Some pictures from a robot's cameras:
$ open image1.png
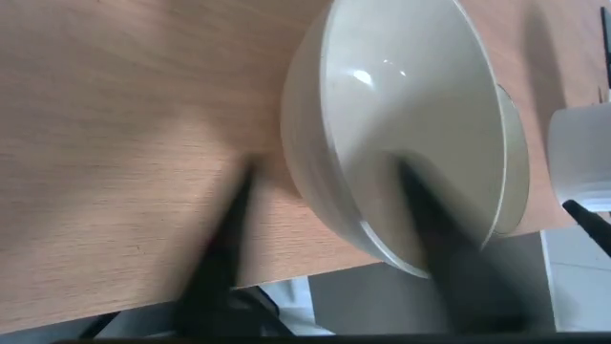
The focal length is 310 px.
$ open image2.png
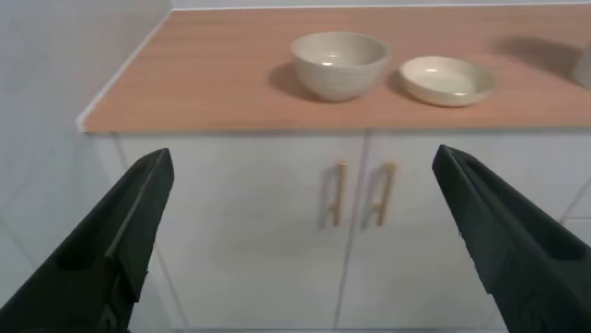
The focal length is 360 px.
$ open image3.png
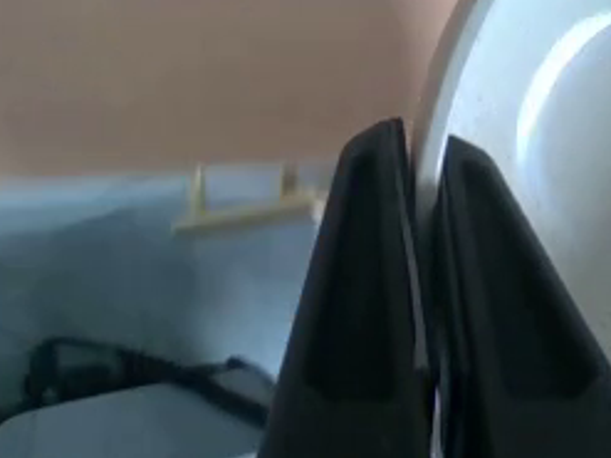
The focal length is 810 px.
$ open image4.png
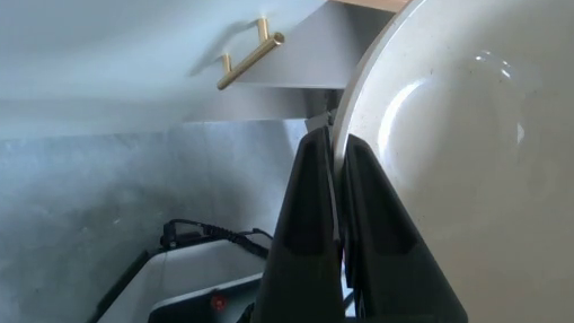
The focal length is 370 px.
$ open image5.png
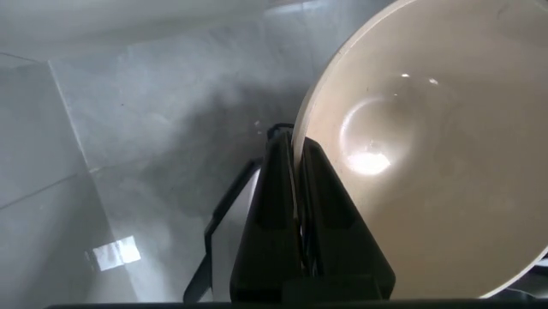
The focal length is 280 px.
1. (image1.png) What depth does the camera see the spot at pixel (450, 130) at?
Approximately 8.0 in.
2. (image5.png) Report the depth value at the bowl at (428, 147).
Estimated at 7.0 in.
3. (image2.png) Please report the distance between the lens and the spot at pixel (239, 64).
The camera is 23.5 in from the spot at pixel (239, 64).
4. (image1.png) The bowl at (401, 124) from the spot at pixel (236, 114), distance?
About 4.4 in, straight-line.
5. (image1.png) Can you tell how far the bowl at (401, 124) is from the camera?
Roughly 8.3 in.
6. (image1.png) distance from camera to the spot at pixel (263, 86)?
The camera is 6.7 in from the spot at pixel (263, 86).
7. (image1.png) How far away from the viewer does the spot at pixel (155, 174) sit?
Looks like 5.2 in.
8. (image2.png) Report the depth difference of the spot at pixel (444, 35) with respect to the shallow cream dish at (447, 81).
The spot at pixel (444, 35) is 6.2 in farther back.
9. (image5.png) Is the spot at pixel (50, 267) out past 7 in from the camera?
yes
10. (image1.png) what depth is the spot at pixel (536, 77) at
Close to 18.8 in.
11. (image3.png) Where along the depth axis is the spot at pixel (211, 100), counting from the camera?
The camera is 7.4 in from the spot at pixel (211, 100).
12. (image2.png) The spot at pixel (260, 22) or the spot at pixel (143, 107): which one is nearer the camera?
The spot at pixel (143, 107) is closest.
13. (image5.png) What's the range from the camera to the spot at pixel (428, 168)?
Depth: 7.1 in.
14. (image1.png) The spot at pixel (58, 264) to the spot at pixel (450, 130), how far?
8.4 in or so.
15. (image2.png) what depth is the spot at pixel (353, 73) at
18.4 in, roughly.
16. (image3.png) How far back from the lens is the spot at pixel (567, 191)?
The spot at pixel (567, 191) sits about 6.7 in away.
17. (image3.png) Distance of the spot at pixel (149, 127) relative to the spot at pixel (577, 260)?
Approximately 3.8 in.
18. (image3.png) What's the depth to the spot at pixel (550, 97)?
The depth is 6.4 in.
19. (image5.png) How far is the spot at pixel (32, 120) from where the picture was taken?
Around 18.3 in.
